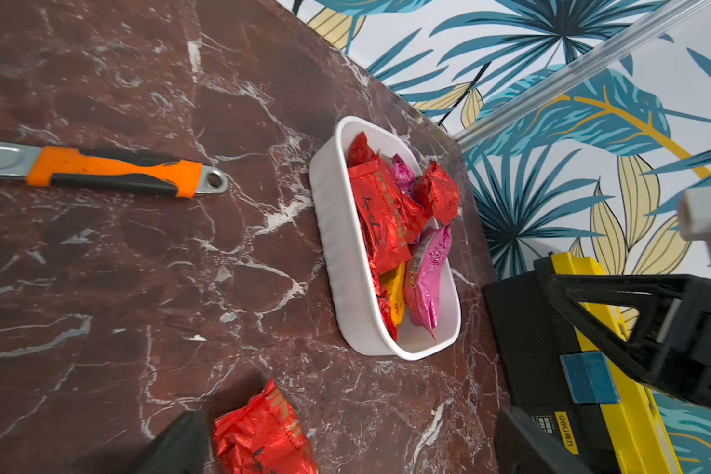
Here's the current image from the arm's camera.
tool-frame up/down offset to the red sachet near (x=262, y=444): 0.13 m down
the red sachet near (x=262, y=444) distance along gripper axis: 0.08 m
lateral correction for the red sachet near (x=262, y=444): 0.06 m left
